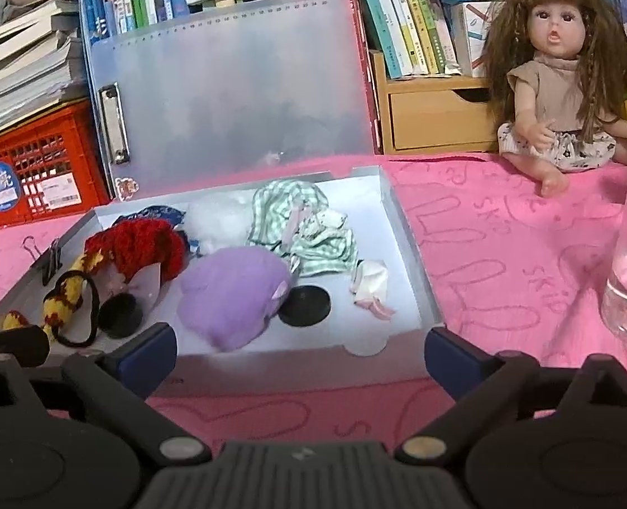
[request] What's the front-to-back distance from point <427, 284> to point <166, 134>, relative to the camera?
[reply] 24.8 centimetres.
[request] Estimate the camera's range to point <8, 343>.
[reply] 13.9 centimetres.
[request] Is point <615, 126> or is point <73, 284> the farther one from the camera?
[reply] Point <615, 126>.
